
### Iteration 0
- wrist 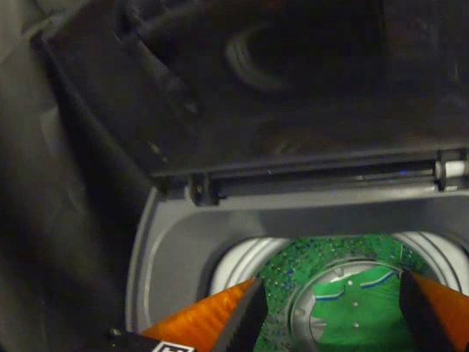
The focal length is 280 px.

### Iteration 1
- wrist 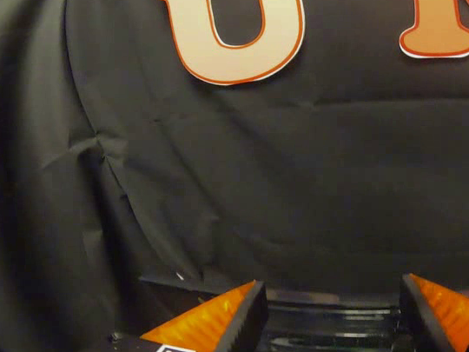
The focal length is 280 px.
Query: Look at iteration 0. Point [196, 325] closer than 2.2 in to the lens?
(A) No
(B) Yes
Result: A
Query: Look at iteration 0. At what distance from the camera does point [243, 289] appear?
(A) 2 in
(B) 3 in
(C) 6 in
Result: C
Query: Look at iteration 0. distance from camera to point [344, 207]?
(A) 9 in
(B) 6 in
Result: A
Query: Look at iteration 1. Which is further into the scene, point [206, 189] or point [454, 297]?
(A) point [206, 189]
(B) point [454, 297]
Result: A
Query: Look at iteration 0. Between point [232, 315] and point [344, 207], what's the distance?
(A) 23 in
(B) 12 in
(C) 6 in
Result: C
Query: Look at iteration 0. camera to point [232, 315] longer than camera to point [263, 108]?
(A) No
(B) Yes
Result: A
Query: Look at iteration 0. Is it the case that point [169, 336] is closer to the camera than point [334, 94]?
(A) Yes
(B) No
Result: A
